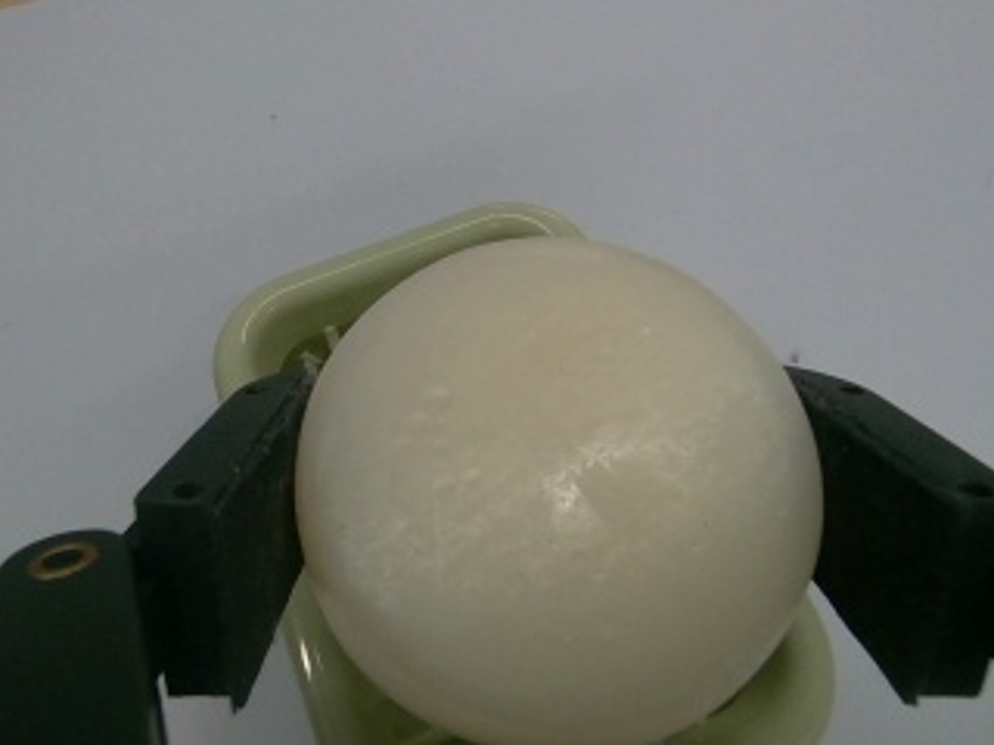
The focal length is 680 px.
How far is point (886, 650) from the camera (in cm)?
7.6
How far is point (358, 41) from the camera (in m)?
0.224
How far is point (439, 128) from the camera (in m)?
0.206
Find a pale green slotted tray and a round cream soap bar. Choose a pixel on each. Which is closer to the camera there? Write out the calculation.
Pale green slotted tray: pixel (287, 324), depth ~ 14.6 cm
Round cream soap bar: pixel (560, 470), depth ~ 7.1 cm
Depths: 7.1 < 14.6
Closer: round cream soap bar
